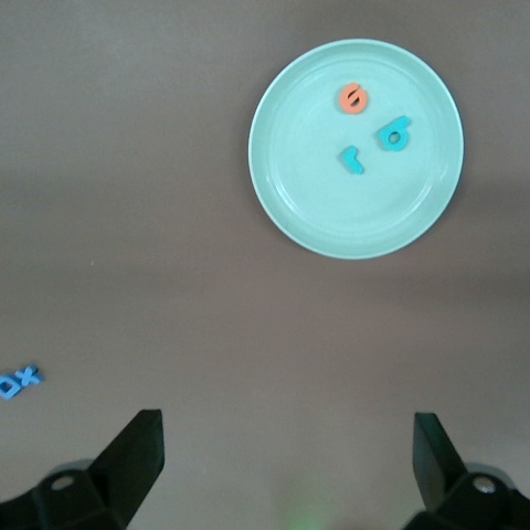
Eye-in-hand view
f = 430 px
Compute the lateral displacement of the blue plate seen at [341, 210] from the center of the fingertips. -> Roughly 3.5 centimetres right for the blue plate.
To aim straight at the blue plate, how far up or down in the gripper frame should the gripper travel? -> The blue plate is 8.5 centimetres up.
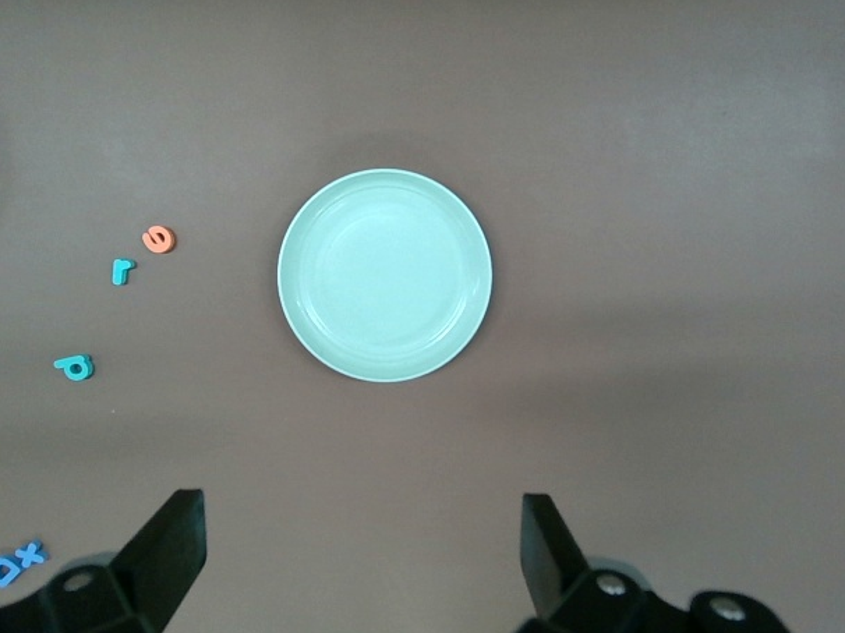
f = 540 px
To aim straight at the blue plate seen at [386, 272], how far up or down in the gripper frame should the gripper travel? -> The blue plate is 5.3 centimetres up.
